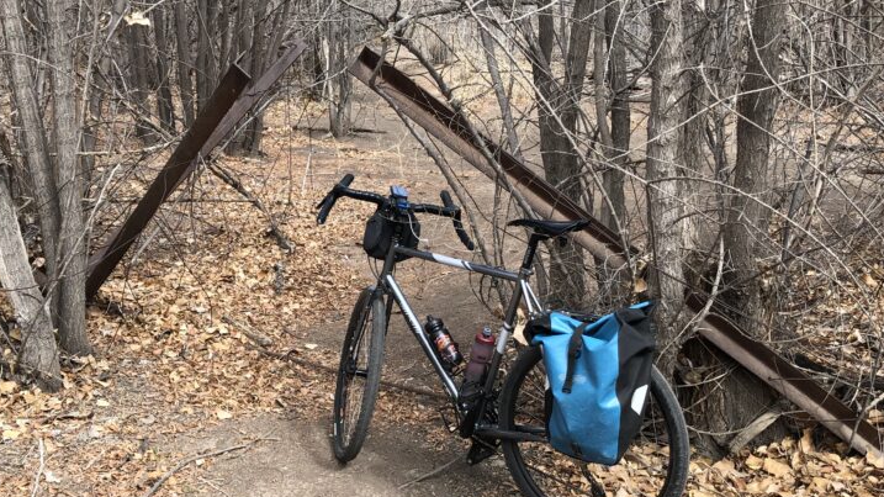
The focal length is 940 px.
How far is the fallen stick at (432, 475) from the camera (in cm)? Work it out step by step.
Endpoints: (401, 489), (464, 457)
Actual span ≈ 34.9 cm
Span in pixels = √((464 − 401)² + (489 − 457)²) = 71 px
Distance = focal length × actual span / span in pixels = 940 × 34.9 / 71 = 462.1 cm
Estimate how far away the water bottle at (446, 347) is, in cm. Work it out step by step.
Endpoints: (427, 316), (458, 367)
Actual span ≈ 28.5 cm
Span in pixels = √((458 − 427)² + (367 − 316)²) = 60 px
Distance = focal length × actual span / span in pixels = 940 × 28.5 / 60 = 446.5 cm
